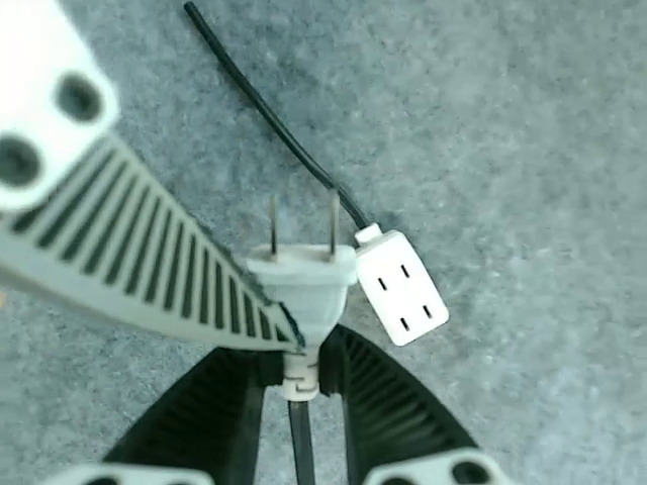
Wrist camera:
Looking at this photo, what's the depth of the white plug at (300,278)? 11.2 centimetres.
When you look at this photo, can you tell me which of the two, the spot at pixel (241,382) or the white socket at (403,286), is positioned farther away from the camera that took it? The white socket at (403,286).
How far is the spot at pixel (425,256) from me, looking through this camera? 23.7 centimetres.
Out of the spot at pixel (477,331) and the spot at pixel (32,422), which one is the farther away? The spot at pixel (477,331).
